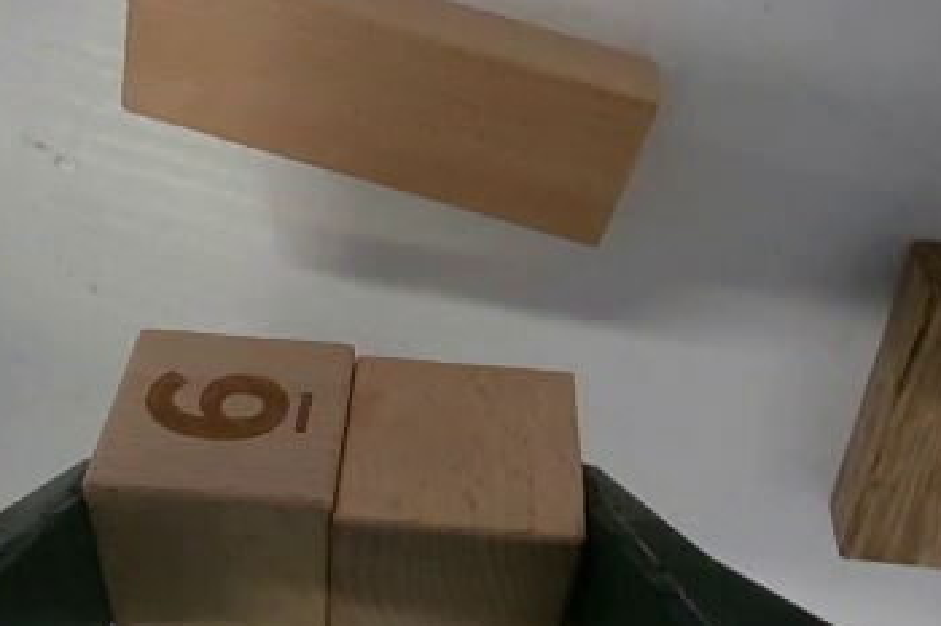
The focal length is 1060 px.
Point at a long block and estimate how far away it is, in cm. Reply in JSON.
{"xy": [383, 73], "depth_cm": 14.8}
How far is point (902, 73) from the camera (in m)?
0.148
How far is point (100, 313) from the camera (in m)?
0.203
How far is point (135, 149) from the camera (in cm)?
17.8
